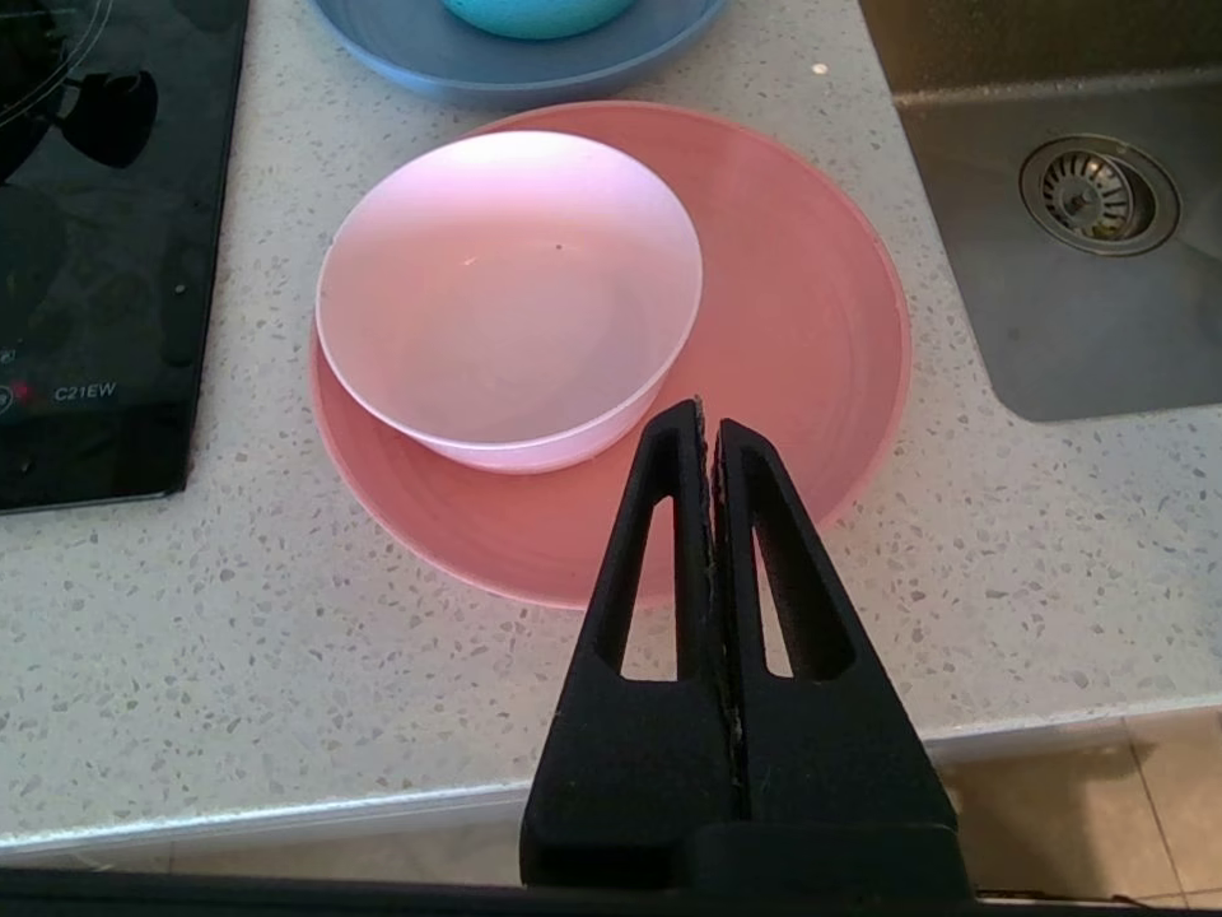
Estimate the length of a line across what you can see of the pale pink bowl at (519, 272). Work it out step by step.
True span: about 12.1 cm
Edges: (426, 444), (591, 140)
Apparent span = sqrt((591 - 426)^2 + (444 - 140)^2) = 346 px
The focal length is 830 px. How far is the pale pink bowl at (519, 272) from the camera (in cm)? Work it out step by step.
Depth = focal length * true span / apparent span = 830 * 12.1 / 346 = 29.0 cm
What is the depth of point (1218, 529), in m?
0.286
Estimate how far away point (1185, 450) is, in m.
0.298
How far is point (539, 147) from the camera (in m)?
0.293
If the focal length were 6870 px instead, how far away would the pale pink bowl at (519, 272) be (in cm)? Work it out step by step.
Depth = focal length * true span / apparent span = 6870 * 12.1 / 346 = 240.3 cm
